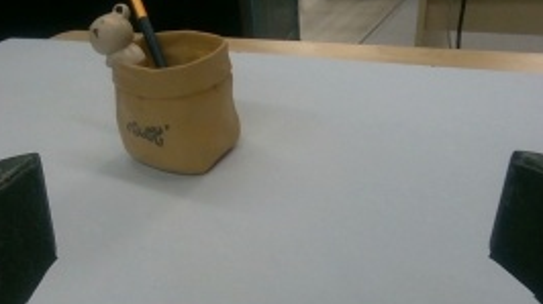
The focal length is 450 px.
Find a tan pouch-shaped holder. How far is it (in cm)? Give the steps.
Position in the image: (178, 125)
Edge pixels: (118, 112), (231, 95)
Size in the image = sqrt((231 - 118)**2 + (112 - 95)**2) = 114 px
Physical size ~ 7.7 cm
Distance = focal length * physical size / size in the image = 450 * 7.7 / 114 = 30.4 cm
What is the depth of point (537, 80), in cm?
35.0
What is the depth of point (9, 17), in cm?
133.7
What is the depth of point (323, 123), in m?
0.338
